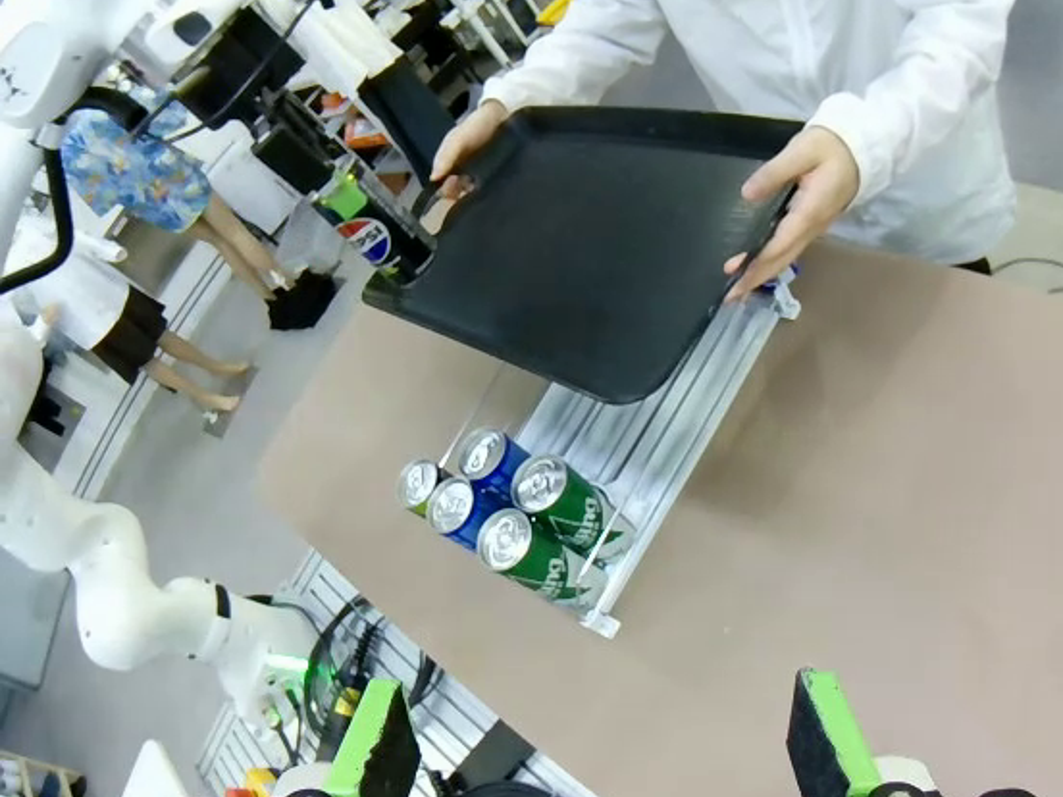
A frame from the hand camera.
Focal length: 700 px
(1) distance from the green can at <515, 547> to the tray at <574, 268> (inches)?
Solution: 9.5
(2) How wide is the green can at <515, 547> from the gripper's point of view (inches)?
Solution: 1.8
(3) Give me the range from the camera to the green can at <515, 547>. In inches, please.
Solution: 21.3
